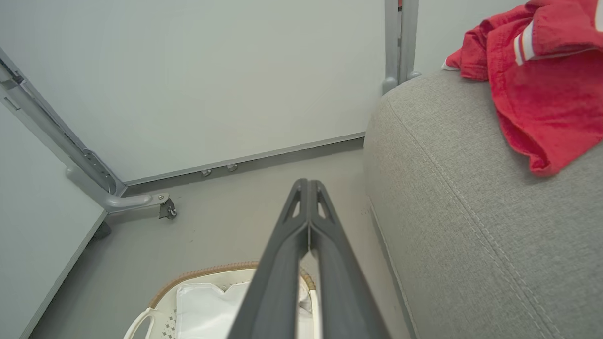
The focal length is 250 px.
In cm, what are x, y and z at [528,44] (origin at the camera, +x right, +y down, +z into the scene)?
(21.5, -11.8, 22.1)

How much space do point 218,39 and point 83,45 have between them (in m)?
0.34

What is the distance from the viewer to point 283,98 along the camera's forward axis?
27.43 inches

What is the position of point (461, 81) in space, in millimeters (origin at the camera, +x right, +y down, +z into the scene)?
(229, -127, 345)

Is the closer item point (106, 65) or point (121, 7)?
point (121, 7)

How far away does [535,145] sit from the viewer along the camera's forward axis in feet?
0.68

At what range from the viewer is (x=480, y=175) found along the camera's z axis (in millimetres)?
234

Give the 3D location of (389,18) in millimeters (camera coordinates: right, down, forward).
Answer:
(215, -367, 582)

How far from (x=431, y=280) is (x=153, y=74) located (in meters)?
0.75

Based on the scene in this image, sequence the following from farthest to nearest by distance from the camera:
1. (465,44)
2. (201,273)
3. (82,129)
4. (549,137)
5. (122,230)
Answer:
(122,230) → (82,129) → (201,273) → (465,44) → (549,137)

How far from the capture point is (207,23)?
56.8 centimetres

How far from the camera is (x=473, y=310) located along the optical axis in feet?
0.66

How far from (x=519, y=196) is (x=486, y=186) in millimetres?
26

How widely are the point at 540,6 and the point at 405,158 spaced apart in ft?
0.69

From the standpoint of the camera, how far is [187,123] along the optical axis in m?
0.73

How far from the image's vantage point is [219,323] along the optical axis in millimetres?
458

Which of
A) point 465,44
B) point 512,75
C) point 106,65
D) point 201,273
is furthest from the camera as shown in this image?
point 106,65

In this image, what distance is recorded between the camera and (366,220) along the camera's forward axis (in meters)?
0.62

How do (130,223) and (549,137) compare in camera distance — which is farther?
(130,223)

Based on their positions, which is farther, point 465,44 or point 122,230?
point 122,230

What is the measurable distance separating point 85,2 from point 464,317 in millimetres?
877

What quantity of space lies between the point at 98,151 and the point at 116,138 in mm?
99

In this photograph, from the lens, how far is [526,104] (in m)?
0.24
